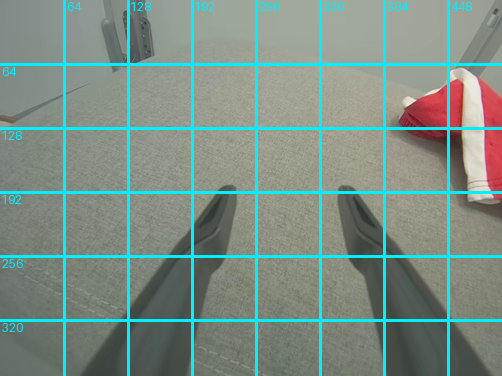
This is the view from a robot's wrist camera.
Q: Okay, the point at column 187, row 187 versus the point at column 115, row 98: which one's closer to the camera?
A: the point at column 187, row 187
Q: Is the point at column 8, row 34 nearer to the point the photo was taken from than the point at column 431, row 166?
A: no
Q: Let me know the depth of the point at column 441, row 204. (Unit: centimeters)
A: 20.3 centimeters
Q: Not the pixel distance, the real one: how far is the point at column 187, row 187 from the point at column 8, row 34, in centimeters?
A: 69.8 centimeters
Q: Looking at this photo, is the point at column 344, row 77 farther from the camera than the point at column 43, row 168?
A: yes
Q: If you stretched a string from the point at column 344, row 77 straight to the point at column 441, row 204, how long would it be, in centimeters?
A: 24.7 centimeters
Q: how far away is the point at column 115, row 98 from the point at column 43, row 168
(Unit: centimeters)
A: 10.5 centimeters
